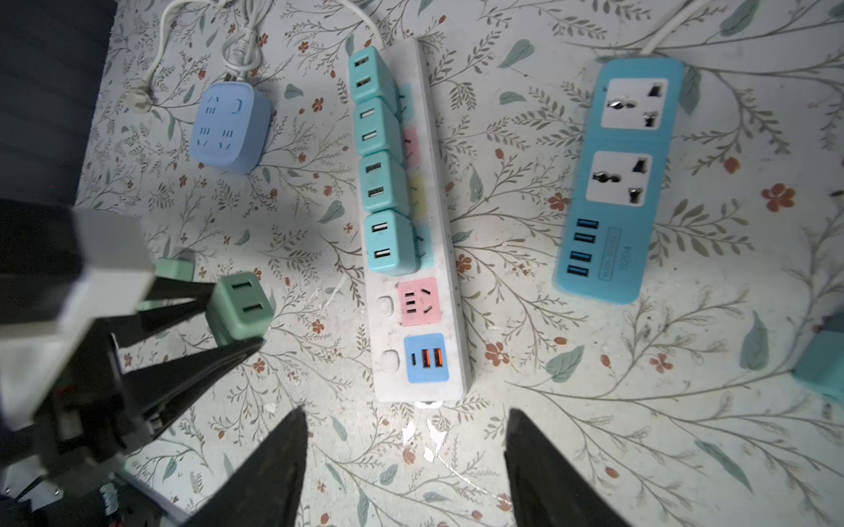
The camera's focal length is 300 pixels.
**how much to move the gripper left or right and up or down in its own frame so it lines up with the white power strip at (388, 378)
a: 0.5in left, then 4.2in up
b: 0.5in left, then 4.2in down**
b

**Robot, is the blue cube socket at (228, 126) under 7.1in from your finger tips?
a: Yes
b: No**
b

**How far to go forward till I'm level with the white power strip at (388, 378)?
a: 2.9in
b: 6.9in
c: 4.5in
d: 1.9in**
c

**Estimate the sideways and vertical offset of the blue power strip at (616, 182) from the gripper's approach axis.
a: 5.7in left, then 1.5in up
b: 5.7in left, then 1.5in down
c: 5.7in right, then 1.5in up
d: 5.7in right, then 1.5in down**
c

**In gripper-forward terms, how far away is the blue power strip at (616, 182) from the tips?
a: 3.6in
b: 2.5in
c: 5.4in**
c

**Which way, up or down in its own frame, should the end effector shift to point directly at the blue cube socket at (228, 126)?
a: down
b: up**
b

